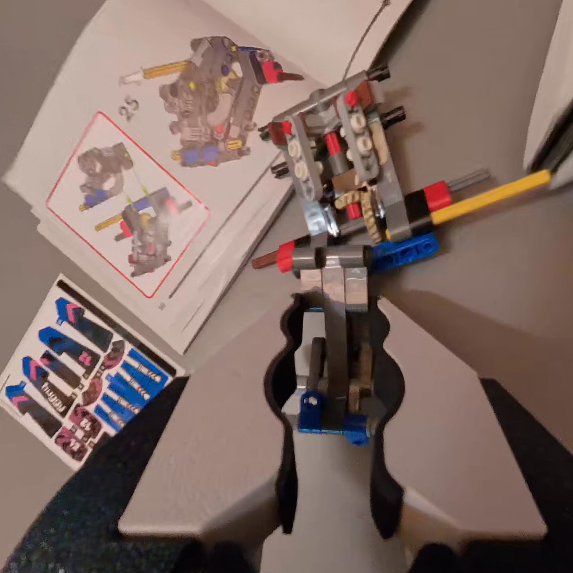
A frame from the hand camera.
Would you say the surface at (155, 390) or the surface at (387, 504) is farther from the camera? The surface at (155, 390), I'd say.
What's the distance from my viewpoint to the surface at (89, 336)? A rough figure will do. It's about 21 cm away.
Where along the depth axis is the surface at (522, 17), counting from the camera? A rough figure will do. Depth: 16 cm.
